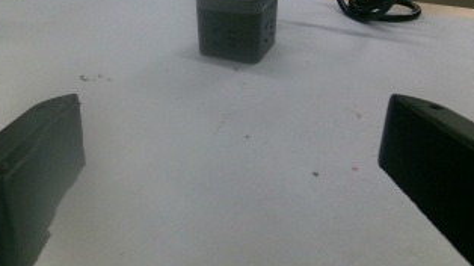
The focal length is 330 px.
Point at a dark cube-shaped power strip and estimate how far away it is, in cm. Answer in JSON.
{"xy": [237, 2], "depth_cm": 26.1}
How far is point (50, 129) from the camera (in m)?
0.07
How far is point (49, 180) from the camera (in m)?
0.07
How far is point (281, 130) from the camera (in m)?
0.21
